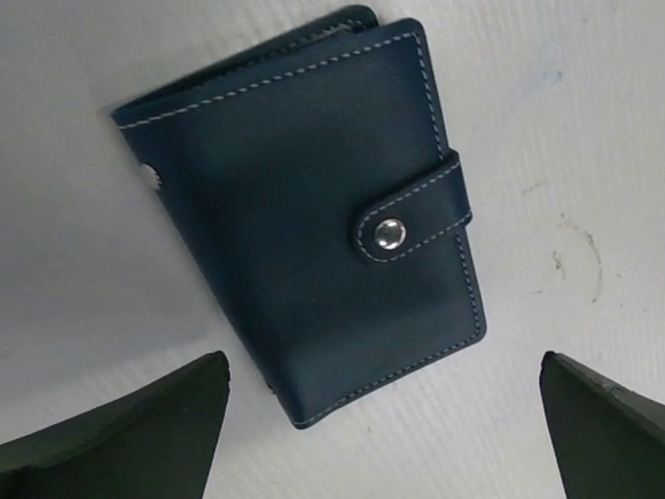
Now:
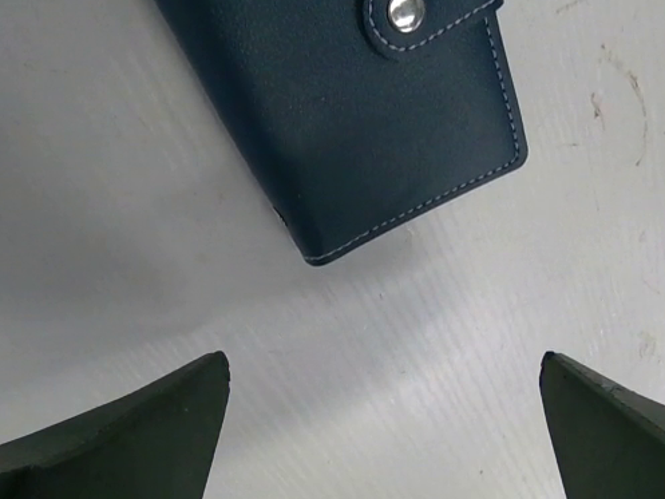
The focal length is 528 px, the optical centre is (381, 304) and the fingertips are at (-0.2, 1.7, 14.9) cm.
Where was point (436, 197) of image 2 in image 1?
[406, 367]
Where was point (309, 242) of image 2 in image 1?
[295, 412]
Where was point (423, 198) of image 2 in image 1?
[394, 369]
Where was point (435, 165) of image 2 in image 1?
[406, 344]
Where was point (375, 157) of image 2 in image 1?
[355, 342]
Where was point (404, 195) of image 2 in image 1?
[378, 369]
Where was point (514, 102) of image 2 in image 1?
[477, 292]
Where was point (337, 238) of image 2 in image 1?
[318, 406]
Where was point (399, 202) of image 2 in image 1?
[373, 374]
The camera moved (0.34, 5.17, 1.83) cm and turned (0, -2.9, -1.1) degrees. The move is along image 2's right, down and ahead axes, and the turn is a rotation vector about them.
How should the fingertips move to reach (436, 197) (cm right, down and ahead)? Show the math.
Match in image 1: (406, 367)
Lens distortion: small
Without the rotation = (406, 367) rotated by (0, 2.9, 1.1) degrees = (432, 368)
Shift in y = 368 - 197 = 171 px
Pixels from centre = 368 - 304 = 64 px
Depth = (focal length * move down - pixels from centre * move ahead) / shift = (528 * 5.17 - 64 * 1.83) / 171 = (2729.76 - 117.12) / 171 = 2612.64 / 171 = 15.3 cm
Right of the camera = (x - centre x) * depth / focal length = (436 - 381) * 15.3 / 528 = 1.6 cm
Down from the camera = (y - centre y) * depth / focal length = (197 - 304) * 15.3 / 528 = -3.1 cm
From the fingertips = (right, down, depth) - fingertips = (1.6, -3.1, 15.3) - (-0.2, 1.7, 14.9) = (1.8, -4.8, 0.4) cm
Between the fingers? no
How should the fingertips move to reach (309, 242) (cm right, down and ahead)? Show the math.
Match in image 1: (295, 412)
Lens distortion: small
Without the rotation = (295, 412) rotated by (0, 2.9, 1.1) degrees = (320, 410)
Shift in y = 410 - 242 = 168 px
Pixels from centre = 410 - 304 = 106 px
Depth = (focal length * move down - pixels from centre * move ahead) / shift = (528 * 5.17 - 106 * 1.83) / 168 = (2729.76 - 193.98) / 168 = 2535.78 / 168 = 15.1 cm
Right of the camera = (x - centre x) * depth / focal length = (309 - 381) * 15.1 / 528 = -2.1 cm
Down from the camera = (y - centre y) * depth / focal length = (242 - 304) * 15.1 / 528 = -1.8 cm
From the fingertips = (right, down, depth) - fingertips = (-2.1, -1.8, 15.1) - (-0.2, 1.7, 14.9) = (-1.9, -3.5, 0.2) cm
Between the fingers? no
